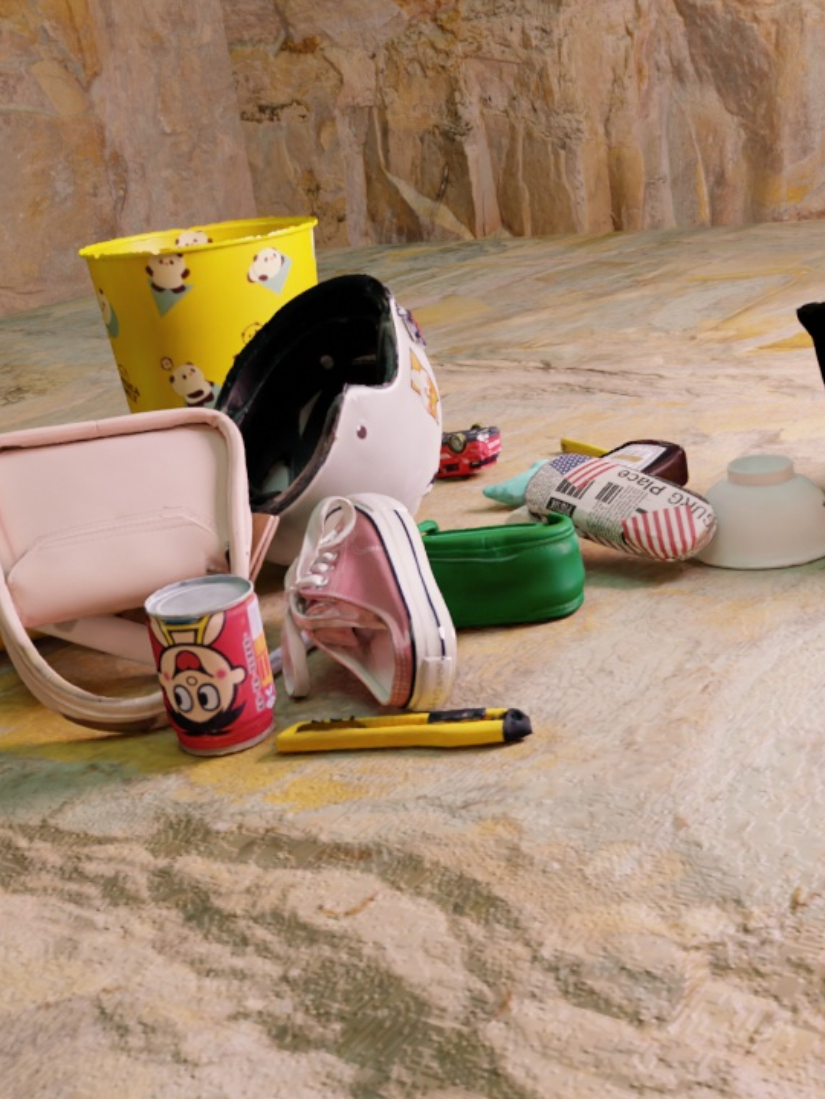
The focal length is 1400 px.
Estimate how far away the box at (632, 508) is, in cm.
106.2
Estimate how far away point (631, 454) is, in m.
1.15
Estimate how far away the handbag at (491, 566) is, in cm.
101.1
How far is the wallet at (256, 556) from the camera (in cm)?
103.1
